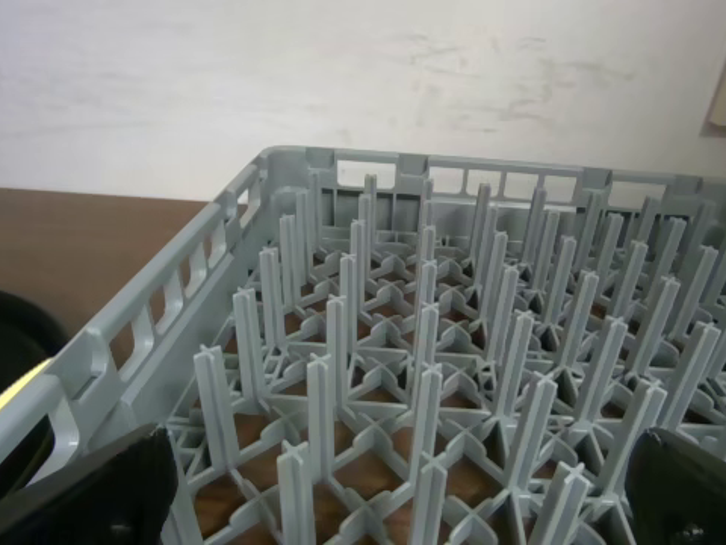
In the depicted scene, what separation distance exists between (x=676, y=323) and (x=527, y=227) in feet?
0.520

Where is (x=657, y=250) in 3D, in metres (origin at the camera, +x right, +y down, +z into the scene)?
(0.297, -0.022, 0.471)

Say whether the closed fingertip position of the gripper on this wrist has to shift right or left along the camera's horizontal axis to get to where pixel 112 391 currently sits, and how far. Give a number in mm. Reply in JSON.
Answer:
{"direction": "left", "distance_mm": 128}

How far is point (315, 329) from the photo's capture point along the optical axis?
383mm

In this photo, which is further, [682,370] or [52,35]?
[52,35]

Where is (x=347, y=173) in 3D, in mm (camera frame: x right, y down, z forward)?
(-16, -106, 529)

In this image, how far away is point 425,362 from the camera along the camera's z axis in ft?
0.950

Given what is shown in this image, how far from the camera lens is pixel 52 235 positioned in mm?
551

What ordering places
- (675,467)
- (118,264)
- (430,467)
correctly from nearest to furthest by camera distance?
(675,467), (430,467), (118,264)

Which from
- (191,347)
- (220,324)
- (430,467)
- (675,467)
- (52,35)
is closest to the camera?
(675,467)

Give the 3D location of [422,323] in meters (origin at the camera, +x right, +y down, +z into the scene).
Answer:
(0.035, 0.029, 0.282)

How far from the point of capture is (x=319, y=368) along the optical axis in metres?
0.238

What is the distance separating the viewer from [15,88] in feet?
1.958

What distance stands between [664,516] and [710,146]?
0.619 metres

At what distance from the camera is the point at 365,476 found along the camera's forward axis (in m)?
0.282

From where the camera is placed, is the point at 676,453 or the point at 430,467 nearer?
the point at 676,453

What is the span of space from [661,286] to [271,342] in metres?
0.274

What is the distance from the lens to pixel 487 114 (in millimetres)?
556

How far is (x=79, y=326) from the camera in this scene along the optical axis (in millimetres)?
414

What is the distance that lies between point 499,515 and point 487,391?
3.65 inches

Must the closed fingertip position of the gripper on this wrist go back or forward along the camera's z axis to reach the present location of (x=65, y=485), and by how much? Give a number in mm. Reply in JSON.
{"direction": "back", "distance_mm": 24}

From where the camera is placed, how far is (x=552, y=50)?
0.516m

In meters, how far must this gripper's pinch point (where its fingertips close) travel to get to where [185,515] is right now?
0.196

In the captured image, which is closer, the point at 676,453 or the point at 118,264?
the point at 676,453

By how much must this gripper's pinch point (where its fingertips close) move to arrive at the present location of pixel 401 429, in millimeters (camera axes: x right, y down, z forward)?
(17, 62, 209)

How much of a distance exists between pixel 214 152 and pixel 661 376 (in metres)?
0.531

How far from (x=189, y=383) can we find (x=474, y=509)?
0.189 meters
